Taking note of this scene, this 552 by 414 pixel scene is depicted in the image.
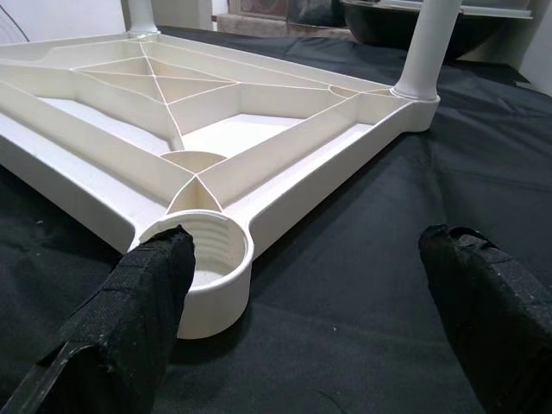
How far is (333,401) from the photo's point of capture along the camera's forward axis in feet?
0.45

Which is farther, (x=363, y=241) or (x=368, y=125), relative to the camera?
(x=368, y=125)

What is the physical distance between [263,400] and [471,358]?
0.09 metres

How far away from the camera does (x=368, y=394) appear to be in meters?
0.14

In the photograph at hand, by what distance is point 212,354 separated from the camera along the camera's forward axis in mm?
153

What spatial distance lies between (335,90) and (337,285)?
0.28 m

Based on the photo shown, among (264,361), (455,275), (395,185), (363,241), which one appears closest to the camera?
(455,275)

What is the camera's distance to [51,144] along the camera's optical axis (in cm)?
29.2

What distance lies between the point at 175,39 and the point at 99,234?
1.627 feet

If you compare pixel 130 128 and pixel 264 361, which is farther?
pixel 130 128

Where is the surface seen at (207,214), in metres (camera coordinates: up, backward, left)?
(-0.005, -0.176, 0.034)

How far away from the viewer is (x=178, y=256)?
91mm

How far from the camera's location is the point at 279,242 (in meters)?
0.22

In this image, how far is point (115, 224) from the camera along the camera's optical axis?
0.18 metres

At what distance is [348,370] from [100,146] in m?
0.23

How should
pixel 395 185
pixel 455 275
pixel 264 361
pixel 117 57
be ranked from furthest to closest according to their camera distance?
pixel 117 57 → pixel 395 185 → pixel 264 361 → pixel 455 275

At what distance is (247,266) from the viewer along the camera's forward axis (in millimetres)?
152

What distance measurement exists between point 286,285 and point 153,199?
110 millimetres

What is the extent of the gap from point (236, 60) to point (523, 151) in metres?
0.38

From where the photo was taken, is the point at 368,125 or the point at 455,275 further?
the point at 368,125

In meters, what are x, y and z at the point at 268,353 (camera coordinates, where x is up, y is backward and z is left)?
(-0.065, -0.154, 0.003)

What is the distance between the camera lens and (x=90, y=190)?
0.636 feet

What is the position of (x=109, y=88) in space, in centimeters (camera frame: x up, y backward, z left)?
(12.1, -36.7, 17.3)
